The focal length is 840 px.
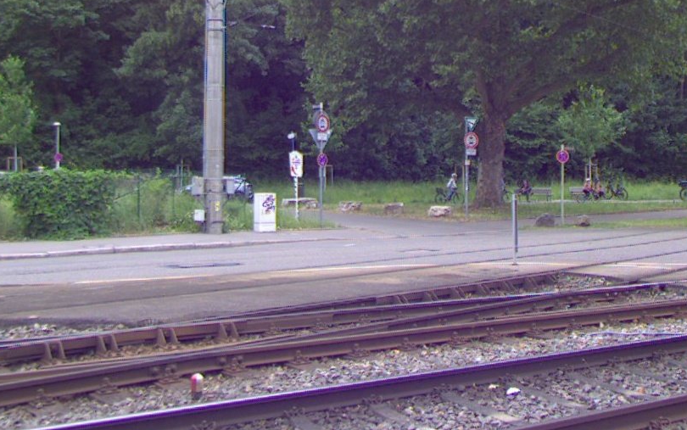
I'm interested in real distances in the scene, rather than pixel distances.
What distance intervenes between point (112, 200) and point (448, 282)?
1438 cm

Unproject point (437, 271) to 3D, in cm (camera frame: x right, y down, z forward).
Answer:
(146, 83, 1298)

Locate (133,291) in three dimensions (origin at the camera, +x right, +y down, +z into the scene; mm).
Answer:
(-2687, 929, 10871)

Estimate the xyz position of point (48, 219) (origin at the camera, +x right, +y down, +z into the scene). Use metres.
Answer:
(-7.65, 0.09, 21.94)

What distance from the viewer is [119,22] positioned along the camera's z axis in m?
52.1

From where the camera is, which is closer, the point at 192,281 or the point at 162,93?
the point at 192,281

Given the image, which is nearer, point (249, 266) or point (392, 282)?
point (392, 282)

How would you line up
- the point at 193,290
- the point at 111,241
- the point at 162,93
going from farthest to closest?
1. the point at 162,93
2. the point at 111,241
3. the point at 193,290

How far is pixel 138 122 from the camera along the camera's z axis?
5298 centimetres

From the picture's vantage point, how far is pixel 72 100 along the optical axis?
52.1 m

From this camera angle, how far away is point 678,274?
12.6 metres

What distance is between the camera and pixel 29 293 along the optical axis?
10514 mm

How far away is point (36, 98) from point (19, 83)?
12.6 feet

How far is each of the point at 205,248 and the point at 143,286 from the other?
280 inches

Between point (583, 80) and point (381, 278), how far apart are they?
31.9m

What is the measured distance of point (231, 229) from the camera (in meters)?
23.6

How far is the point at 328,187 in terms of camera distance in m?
46.1

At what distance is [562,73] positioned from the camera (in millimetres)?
34506

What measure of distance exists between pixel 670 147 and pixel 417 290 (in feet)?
171

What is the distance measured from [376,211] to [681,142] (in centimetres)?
3364

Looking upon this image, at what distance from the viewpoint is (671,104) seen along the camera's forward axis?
58.4 meters

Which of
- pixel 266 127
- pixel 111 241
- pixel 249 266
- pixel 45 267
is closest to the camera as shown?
pixel 249 266

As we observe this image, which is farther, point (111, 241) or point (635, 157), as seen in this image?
point (635, 157)
